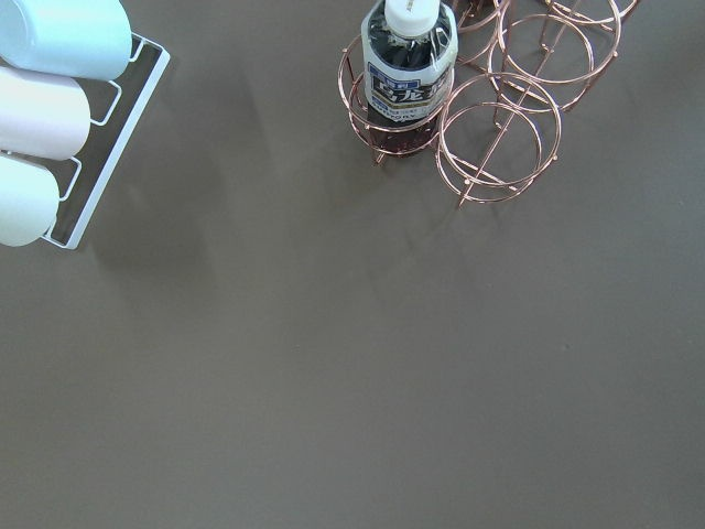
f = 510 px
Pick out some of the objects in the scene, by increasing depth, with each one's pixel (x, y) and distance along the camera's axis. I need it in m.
1. clear bottle: [410, 49], 0.306 m
2. light blue mug: [83, 39], 0.405 m
3. white mug: [42, 115], 0.408 m
4. white mug: [29, 192], 0.414 m
5. copper wire bottle rack: [499, 130], 0.485 m
6. white cup rack: [83, 179], 0.518 m

